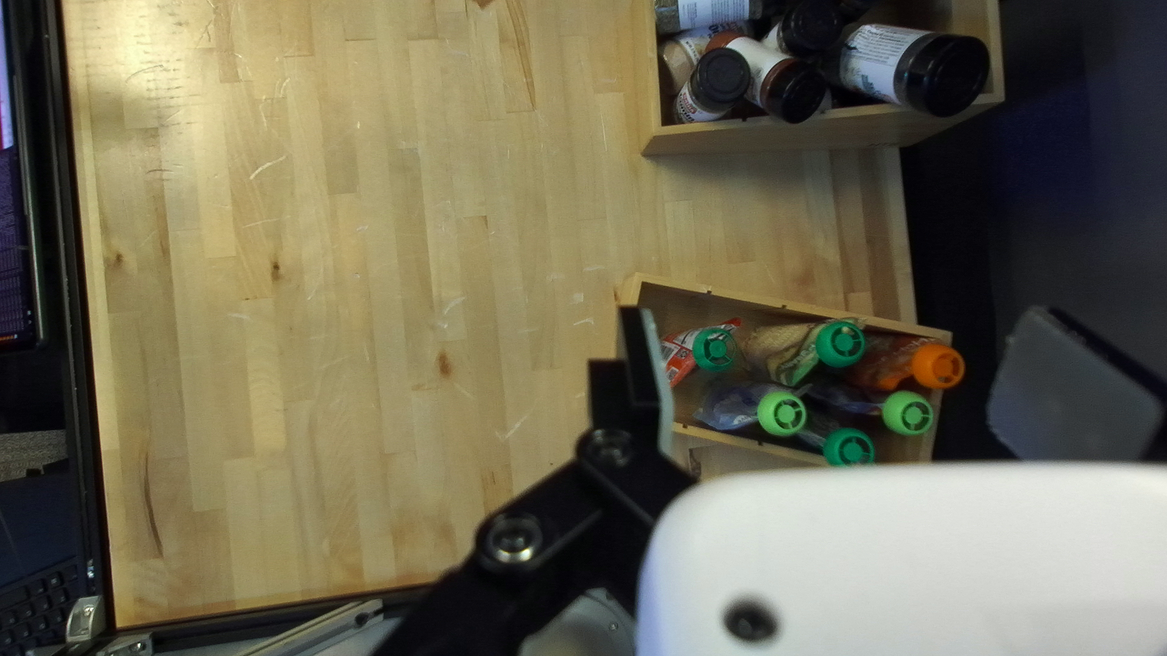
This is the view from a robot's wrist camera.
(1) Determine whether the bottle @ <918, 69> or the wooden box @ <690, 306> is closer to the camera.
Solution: the bottle
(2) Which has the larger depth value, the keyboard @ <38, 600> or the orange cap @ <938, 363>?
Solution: the keyboard
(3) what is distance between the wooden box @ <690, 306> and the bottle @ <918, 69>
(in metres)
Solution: 0.260m
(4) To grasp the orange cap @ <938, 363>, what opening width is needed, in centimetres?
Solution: 3.6cm
